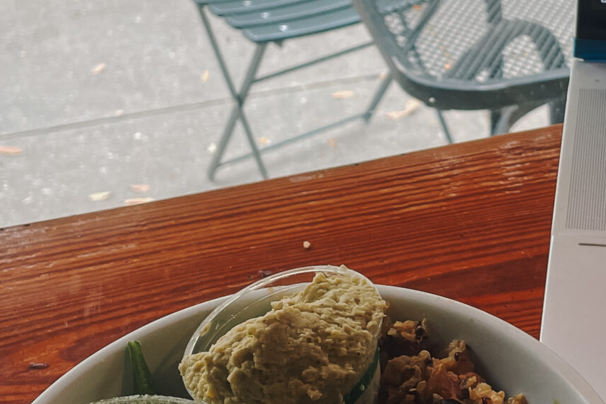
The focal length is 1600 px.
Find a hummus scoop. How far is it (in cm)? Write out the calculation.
Location: (292, 360)
Edge pixels: (203, 403), (385, 307)
Size in pixels = √((385 − 203)² + (403 − 307)²) = 206 px
Physical size ≈ 6.0 cm
Depth = focal length × physical size / size in pixels = 1600 × 6.0 / 206 = 46.6 cm
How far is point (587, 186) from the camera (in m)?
0.656
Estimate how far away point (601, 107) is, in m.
0.709
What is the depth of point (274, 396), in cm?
45.6
